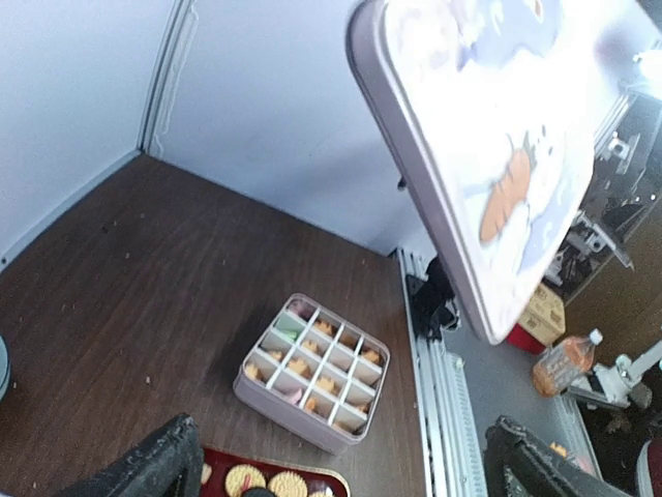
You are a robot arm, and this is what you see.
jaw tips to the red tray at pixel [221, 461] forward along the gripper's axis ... 15.2 centimeters.
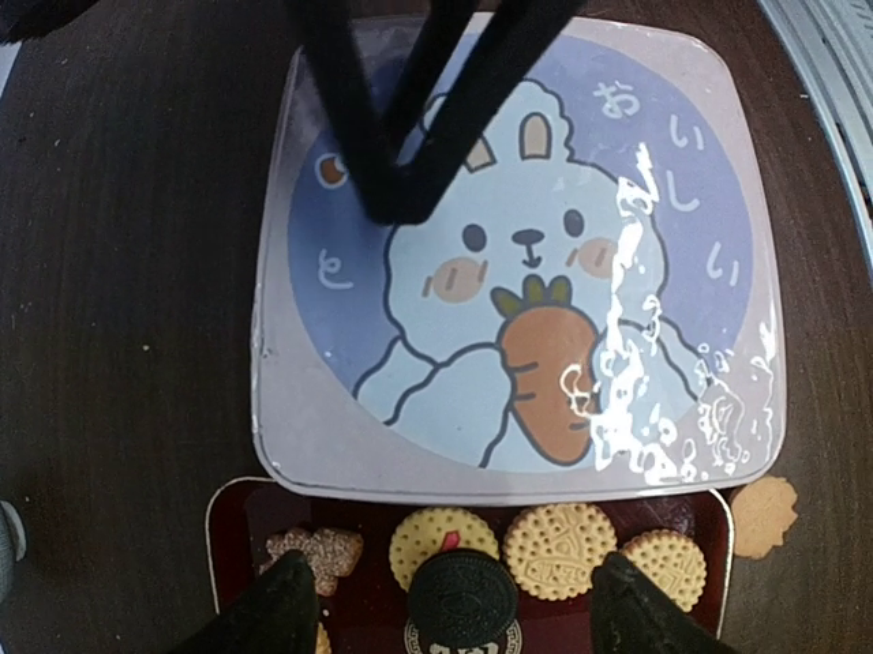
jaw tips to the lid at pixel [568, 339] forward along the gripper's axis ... 5.8 centimeters.
